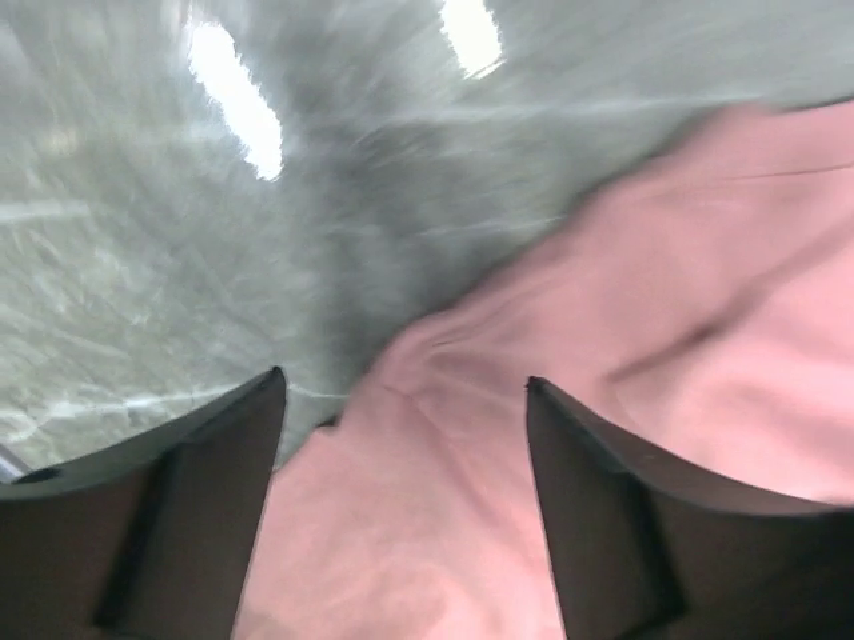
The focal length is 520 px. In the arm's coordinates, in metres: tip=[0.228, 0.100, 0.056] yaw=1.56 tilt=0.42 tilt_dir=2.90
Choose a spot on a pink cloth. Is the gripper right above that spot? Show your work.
Pink cloth: at (689, 307)
Spot straight below the gripper: (396, 308)
Offset right in the image: about 0.114 m
Offset up in the image: about -0.002 m
Image right, in the arm's axes = (cos(yaw), sin(yaw)) = (cos(1.56), sin(1.56)) = (0.011, 1.000)
Image up, in the arm's axes = (-sin(yaw), cos(yaw)) = (-1.000, 0.011)
Move = offset right * image right + offset up * image up = 0.114 * (0.011, 1.000) + (-0.002) * (-1.000, 0.011) = (0.003, 0.114) m
New position = tip + move = (0.228, 0.100) + (0.003, 0.114) = (0.231, 0.214) m
Length of the move = sqrt(0.003^2 + 0.114^2) = 0.114 m
Lined up (within 0.02 m)? 0.114 >= 0.02, so no
